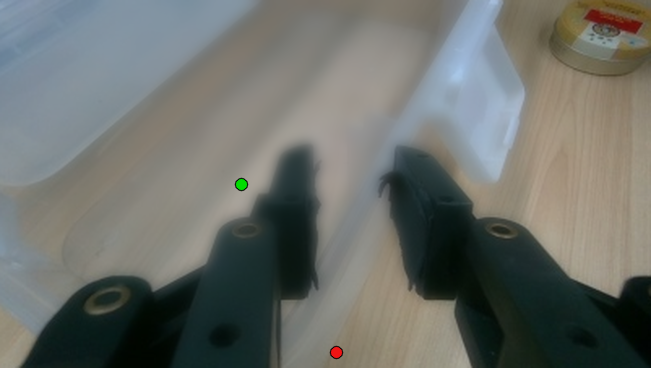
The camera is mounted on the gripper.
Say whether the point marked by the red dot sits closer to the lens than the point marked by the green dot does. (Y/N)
Y.

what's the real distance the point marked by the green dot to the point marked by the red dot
Approximately 11.8 cm.

